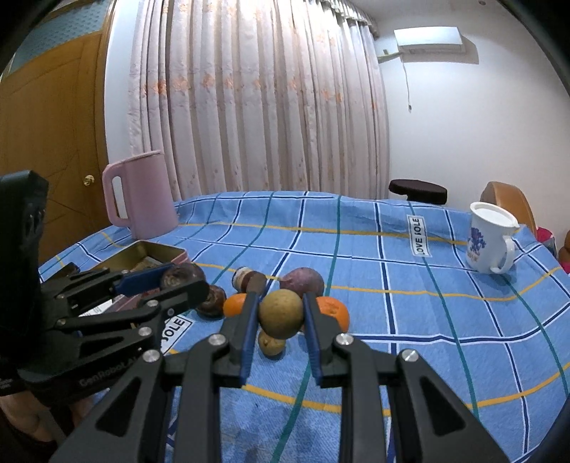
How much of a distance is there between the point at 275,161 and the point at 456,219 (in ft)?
4.059

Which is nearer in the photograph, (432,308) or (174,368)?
(174,368)

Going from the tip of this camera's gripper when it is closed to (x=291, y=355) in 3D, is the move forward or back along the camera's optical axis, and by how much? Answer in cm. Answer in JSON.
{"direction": "forward", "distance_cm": 5.2}

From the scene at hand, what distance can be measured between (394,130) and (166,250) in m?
2.632

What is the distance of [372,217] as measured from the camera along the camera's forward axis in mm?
381

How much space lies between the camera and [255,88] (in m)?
1.110

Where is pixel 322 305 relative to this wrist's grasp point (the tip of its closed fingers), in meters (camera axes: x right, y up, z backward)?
(0.039, -0.019, -0.058)

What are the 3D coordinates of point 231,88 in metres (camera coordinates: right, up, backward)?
(-0.277, 0.921, -1.029)

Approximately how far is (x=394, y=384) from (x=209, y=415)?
0.213ft

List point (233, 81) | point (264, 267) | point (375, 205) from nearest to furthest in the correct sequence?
point (264, 267), point (375, 205), point (233, 81)

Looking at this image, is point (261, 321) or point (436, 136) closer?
point (261, 321)

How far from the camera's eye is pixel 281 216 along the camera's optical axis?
0.456 meters

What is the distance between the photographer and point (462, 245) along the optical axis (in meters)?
0.302

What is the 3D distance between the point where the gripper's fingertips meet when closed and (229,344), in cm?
5.6

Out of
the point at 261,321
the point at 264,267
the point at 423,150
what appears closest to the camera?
the point at 261,321

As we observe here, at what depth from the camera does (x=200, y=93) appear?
0.948 meters

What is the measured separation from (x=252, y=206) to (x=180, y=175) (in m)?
0.783

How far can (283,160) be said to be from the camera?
4.735 feet

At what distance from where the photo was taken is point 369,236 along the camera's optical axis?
0.373 metres

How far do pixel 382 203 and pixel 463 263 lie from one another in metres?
0.200

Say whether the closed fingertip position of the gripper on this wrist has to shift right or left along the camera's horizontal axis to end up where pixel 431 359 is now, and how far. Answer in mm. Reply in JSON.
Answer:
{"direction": "right", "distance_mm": 138}

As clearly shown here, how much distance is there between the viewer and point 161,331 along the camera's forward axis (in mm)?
96

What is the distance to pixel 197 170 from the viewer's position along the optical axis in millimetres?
1092

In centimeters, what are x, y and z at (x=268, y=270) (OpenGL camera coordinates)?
(-1.5, -3.9, -31.3)

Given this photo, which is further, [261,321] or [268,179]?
[268,179]

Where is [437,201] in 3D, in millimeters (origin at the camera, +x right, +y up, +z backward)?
(1445, 387, -1573)

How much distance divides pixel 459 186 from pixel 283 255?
242.4 centimetres
